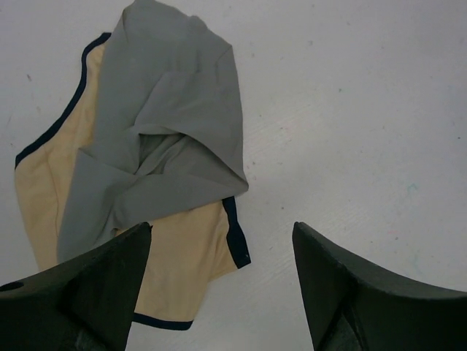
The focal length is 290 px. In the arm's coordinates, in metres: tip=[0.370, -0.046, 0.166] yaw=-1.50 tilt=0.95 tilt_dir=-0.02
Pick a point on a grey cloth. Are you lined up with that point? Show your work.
Grey cloth: pixel (164, 155)
Spot straight below the gripper: (210, 216)
Offset right in the image: about -0.046 m
Offset up in the image: about 0.059 m
Image right, in the arm's axes = (cos(yaw), sin(yaw)) = (cos(-1.50), sin(-1.50)) = (0.071, -0.997)
Image up, in the arm's axes = (-sin(yaw), cos(yaw)) = (0.997, 0.071)
Move = offset right * image right + offset up * image up = -0.046 * (0.071, -0.997) + 0.059 * (0.997, 0.071) = (0.056, 0.050) m
Goal = tip + move = (0.370, -0.046) + (0.056, 0.050) = (0.426, 0.004) m
Length of the move = sqrt(0.056^2 + 0.050^2) = 0.075 m
Lined up (within 0.02 m)? 0.075 >= 0.02, so no
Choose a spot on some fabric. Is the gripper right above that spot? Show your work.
Fabric: pixel (198, 244)
Spot straight below the gripper: (210, 216)
Offset right in the image: about -0.011 m
Offset up in the image: about -0.027 m
Image right, in the arm's axes = (cos(yaw), sin(yaw)) = (cos(-1.50), sin(-1.50)) = (0.071, -0.997)
Image up, in the arm's axes = (-sin(yaw), cos(yaw)) = (0.997, 0.071)
Move = offset right * image right + offset up * image up = -0.011 * (0.071, -0.997) + (-0.027) * (0.997, 0.071) = (-0.028, 0.009) m
Goal = tip + move = (0.370, -0.046) + (-0.028, 0.009) = (0.342, -0.037) m
Length of the move = sqrt((-0.028)^2 + 0.009^2) = 0.029 m
Lined up (within 0.02 m)? 0.029 >= 0.02, so no
